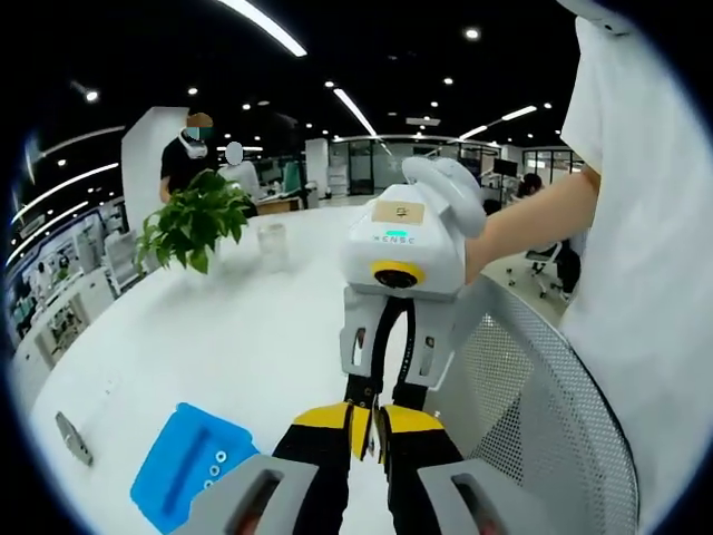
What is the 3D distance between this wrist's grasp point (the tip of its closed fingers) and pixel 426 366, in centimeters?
4.5

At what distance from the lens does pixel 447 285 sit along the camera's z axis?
12.4cm

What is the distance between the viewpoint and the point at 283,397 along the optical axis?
0.282 metres

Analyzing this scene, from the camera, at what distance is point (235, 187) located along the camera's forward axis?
0.564m

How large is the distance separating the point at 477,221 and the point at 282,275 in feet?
1.939

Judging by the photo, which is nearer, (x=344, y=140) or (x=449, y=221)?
(x=449, y=221)

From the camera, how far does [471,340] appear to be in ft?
0.807

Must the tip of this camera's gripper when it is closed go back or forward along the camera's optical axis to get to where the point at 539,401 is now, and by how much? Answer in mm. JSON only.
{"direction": "forward", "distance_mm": 28}

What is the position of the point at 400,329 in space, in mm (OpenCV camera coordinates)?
(53, 69, 404)

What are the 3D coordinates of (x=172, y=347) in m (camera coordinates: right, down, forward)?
(-0.417, 0.120, 0.354)

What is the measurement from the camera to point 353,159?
500.7cm

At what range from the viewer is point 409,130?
14.585ft

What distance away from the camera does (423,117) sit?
3777 mm

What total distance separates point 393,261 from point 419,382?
84mm

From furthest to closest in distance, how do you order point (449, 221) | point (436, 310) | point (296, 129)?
1. point (296, 129)
2. point (436, 310)
3. point (449, 221)

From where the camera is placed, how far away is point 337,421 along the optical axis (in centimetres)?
8.7

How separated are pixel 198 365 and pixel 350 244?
39.4 centimetres

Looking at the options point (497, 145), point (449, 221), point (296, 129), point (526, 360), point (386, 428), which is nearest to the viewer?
point (386, 428)

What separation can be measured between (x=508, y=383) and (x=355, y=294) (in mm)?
167

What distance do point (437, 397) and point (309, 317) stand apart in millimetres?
289

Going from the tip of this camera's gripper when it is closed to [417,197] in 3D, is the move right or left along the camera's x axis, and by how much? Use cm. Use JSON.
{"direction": "right", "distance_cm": 2.0}

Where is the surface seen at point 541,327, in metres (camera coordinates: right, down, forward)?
(0.153, 0.033, 0.167)

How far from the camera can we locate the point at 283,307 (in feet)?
1.584

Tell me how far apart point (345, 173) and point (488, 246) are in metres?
5.739

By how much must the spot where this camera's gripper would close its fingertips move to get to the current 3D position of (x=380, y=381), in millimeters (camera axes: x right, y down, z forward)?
(4, 6, 40)

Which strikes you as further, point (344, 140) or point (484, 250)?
point (344, 140)

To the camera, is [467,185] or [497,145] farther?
[497,145]
